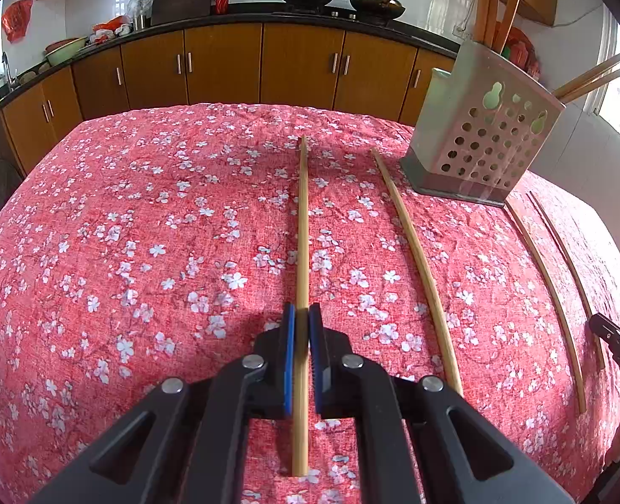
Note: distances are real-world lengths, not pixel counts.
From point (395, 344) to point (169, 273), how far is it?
0.433ft

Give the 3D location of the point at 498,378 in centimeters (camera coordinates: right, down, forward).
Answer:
(11.8, 7.9, 11.5)

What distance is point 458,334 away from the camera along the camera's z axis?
134 mm

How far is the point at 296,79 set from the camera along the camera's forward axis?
1066mm

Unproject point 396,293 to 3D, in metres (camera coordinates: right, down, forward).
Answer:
(0.052, 0.025, 0.147)

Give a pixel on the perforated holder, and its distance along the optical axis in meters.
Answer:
[482,142], 0.170 meters

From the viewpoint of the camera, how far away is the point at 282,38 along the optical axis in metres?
0.886

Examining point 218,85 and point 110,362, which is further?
point 218,85

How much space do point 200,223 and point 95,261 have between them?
8.1 centimetres

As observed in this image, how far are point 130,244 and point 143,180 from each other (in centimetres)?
7.4

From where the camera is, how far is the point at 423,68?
0.999 meters

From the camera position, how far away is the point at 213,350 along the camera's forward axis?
0.113 meters

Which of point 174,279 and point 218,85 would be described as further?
point 218,85

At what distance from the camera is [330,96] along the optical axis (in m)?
1.152

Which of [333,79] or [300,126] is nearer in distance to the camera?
[300,126]

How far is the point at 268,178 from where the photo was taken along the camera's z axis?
199 millimetres

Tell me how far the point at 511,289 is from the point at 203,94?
1418 mm

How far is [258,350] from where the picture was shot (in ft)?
0.283
